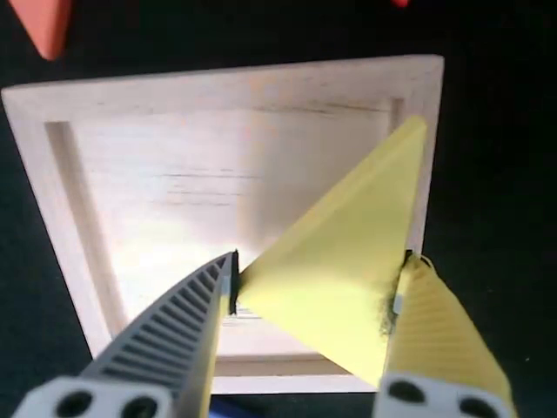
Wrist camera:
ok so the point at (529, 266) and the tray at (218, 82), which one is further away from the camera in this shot That's the point at (529, 266).
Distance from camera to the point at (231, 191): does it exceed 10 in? No.
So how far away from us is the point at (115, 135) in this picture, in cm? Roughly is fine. About 13 cm from the camera.
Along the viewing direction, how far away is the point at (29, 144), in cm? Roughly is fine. Maybe 13 cm.
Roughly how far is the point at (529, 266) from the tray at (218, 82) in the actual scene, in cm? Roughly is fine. About 13 cm.
